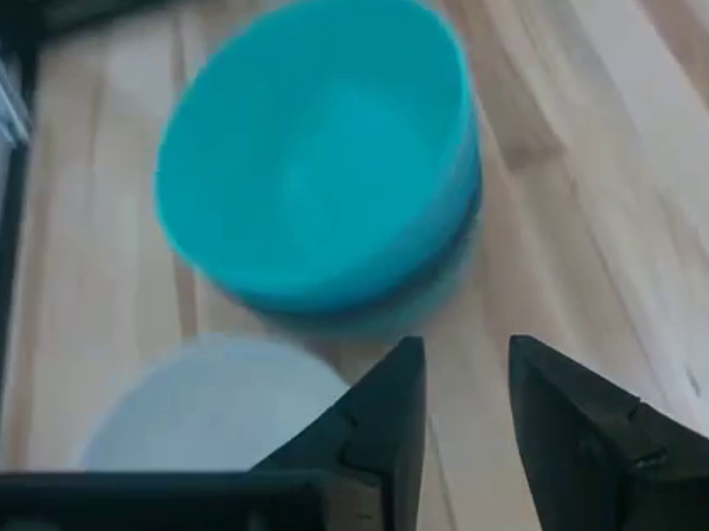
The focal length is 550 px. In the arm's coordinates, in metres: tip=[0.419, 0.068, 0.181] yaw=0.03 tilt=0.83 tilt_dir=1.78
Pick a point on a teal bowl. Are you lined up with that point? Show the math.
Teal bowl: at (316, 180)
Going straight down, the gripper lands at: (505, 457)
Error right in the image ~ -0.088 m
Error up in the image ~ 0.136 m
Image right, in the arm's axes = (cos(yaw), sin(yaw)) = (cos(0.03), sin(0.03)) = (1.000, 0.030)
Image up, in the arm's axes = (-sin(yaw), cos(yaw)) = (-0.030, 1.000)
Move = error right * image right + error up * image up = -0.088 * (1.000, 0.030) + 0.136 * (-0.030, 1.000) = (-0.092, 0.133) m
Goal = tip + move = (0.419, 0.068) + (-0.092, 0.133) = (0.327, 0.201) m
Distance to move = sqrt((-0.092)**2 + 0.133**2) = 0.162 m
Lined up (within 0.02 m)? 0.162 >= 0.02, so no
